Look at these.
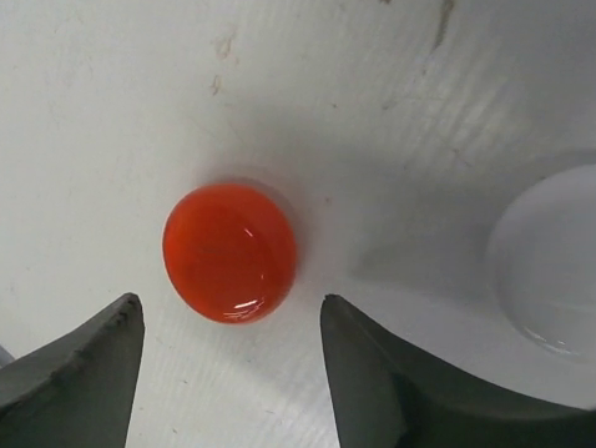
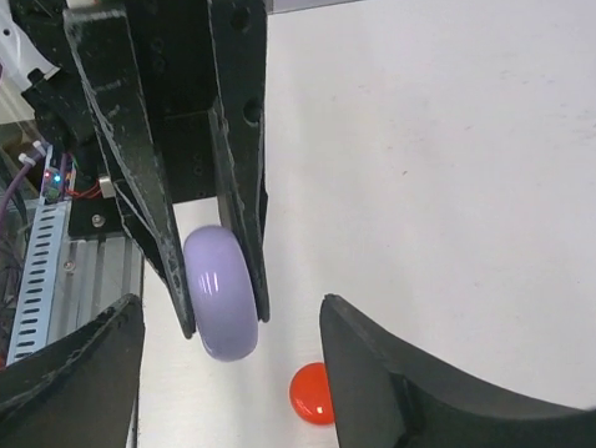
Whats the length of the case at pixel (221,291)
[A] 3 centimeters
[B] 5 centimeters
B
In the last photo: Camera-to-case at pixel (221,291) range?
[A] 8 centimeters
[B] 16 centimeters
B
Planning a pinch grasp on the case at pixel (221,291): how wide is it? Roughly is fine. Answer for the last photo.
2 centimeters
